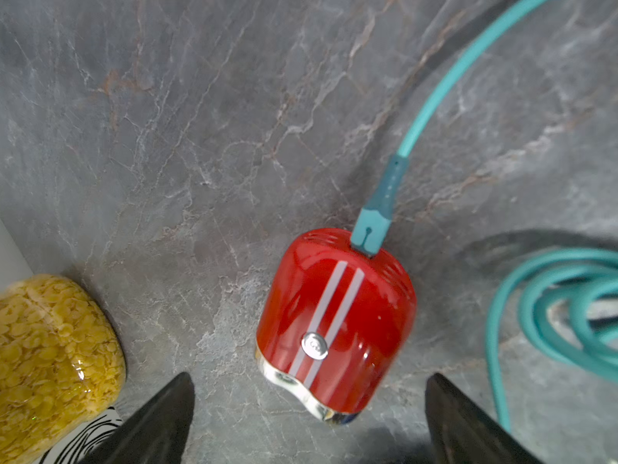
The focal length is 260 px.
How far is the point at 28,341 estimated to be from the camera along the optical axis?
0.631ft

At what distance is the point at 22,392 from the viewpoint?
182 millimetres

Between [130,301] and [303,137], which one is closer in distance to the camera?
[303,137]

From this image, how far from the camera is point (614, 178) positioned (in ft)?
0.239

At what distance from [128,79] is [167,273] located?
4.36 inches

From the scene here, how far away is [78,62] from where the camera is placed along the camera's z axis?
157 millimetres

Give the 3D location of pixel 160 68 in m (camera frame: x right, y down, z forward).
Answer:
(-0.075, -0.077, 0.132)

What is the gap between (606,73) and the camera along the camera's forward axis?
68mm

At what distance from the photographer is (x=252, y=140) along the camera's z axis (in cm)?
12.0

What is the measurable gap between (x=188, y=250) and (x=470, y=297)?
0.151 meters

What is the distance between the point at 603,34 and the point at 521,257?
0.059 m

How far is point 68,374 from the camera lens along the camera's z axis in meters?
0.203

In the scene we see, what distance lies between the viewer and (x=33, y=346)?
19.3 centimetres

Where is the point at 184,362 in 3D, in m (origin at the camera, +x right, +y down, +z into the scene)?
(-0.097, 0.096, 0.202)

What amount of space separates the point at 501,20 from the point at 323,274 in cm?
8.6

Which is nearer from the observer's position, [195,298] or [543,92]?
[543,92]

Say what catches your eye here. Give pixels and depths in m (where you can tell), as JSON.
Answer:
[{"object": "teal cable plug", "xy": [373, 224]}, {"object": "red electric shaver", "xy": [333, 326], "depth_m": 0.090}]

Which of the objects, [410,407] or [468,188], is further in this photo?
[410,407]
